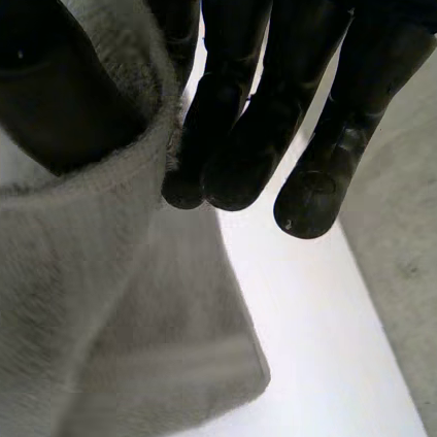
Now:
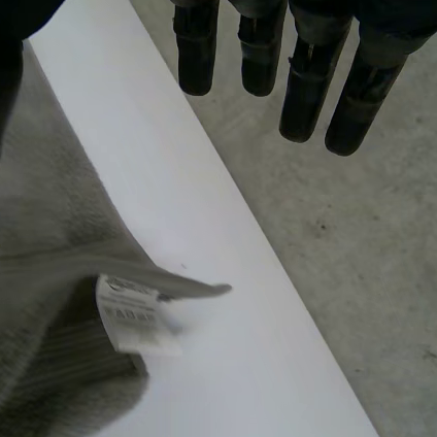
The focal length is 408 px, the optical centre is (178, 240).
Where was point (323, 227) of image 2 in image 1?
[413, 270]
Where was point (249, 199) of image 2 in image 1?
[348, 233]
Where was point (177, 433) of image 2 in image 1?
[276, 415]
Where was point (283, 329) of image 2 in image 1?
[364, 353]
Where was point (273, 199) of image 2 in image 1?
[370, 237]
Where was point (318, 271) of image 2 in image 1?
[404, 308]
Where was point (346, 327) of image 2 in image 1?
[423, 362]
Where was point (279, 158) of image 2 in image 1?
[382, 202]
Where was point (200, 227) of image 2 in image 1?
[304, 257]
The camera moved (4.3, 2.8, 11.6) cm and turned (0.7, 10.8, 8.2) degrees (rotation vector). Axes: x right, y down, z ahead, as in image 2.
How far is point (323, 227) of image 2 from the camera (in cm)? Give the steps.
In image 1: (413, 270)
Lens distortion: small
With the camera's turn undone = (413, 270) rotated by (-0.7, -10.8, -8.2) degrees = (322, 246)
Shift in y = 246 - 227 = 19 px
Pixels from centre = 246 - 240 = 6 px
Depth = (focal length · move down - pixels from centre · move ahead) / shift = (408 · 2.8 - 6 · 11.6) / 19 = (1142.4 - 69.6) / 19 = 1072.8 / 19 = 56.5 cm
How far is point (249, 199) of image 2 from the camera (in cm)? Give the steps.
In image 1: (348, 233)
Lens distortion: small
With the camera's turn undone = (348, 233) rotated by (-0.7, -10.8, -8.2) degrees = (261, 221)
Shift in y = 221 - 199 = 22 px
Pixels from centre = 221 - 240 = -19 px
Depth = (focal length · move down - pixels from centre · move ahead) / shift = (408 · 2.8 - (-19) · 11.6) / 22 = (1142.4 - (-220.4)) / 22 = 1362.8 / 22 = 61.9 cm
